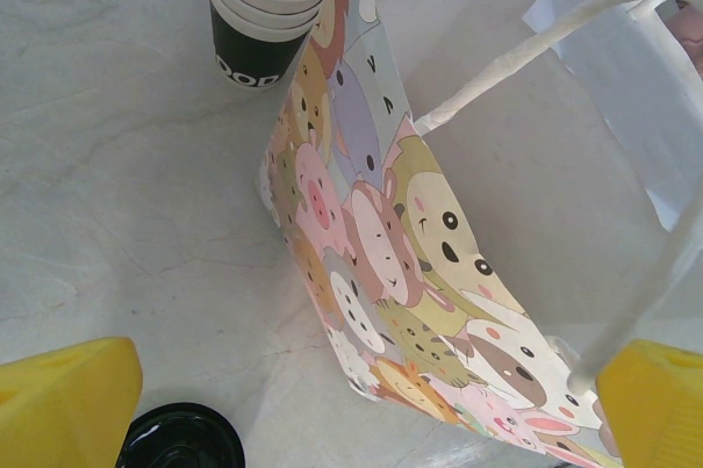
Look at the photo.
Input: Say right or left: where is the bag at (430,335) relative to the gripper jaws in the photo?
Output: Right.
Input: Will moving the gripper forward by 0.05m overshoot the bag at (430,335) at the fingertips? Write 1 for yes and 0 for no.
Output: 0
